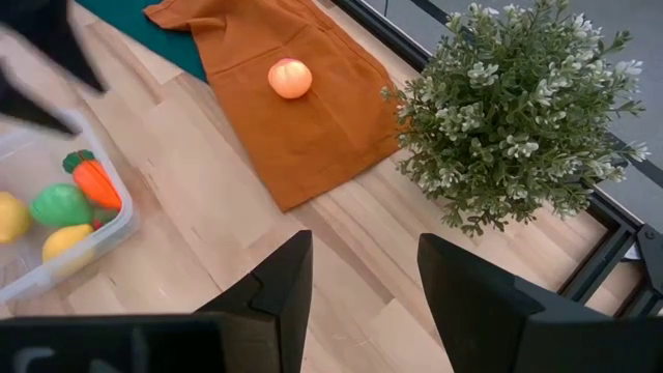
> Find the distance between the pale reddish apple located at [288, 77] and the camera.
Roughly 42.9 cm
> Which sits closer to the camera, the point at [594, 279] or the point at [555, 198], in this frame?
The point at [555, 198]
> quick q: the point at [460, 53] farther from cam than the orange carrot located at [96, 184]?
No
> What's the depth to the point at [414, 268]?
Roughly 38.3 cm
